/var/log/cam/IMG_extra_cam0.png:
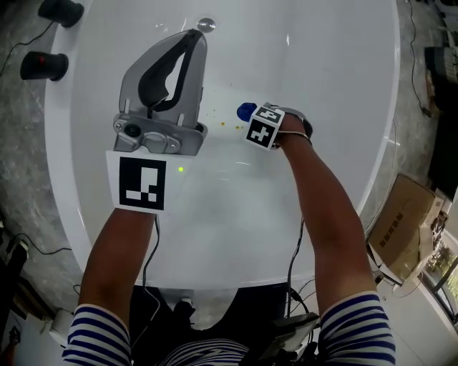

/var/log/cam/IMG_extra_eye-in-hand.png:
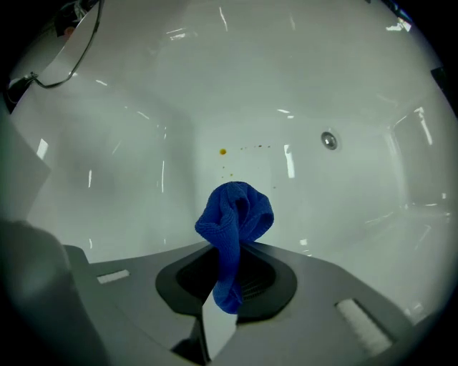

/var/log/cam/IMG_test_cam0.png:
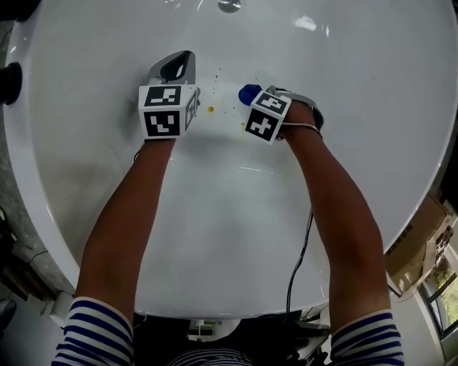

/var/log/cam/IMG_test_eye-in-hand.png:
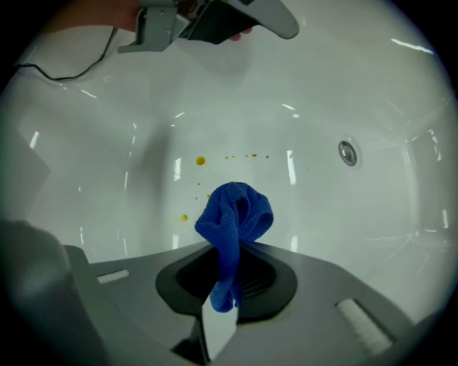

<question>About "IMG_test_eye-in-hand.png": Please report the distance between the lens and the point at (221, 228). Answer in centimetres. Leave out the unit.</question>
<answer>7.6</answer>
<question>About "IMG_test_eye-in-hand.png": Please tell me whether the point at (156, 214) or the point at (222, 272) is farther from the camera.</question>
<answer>point at (156, 214)</answer>
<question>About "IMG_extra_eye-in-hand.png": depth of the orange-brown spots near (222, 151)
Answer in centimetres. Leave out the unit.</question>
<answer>29.5</answer>
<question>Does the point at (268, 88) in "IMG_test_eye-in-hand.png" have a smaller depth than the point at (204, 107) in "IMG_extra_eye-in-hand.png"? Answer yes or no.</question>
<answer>yes</answer>
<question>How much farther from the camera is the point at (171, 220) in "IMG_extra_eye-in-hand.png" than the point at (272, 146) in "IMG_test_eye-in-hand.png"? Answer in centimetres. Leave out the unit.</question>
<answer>8.1</answer>
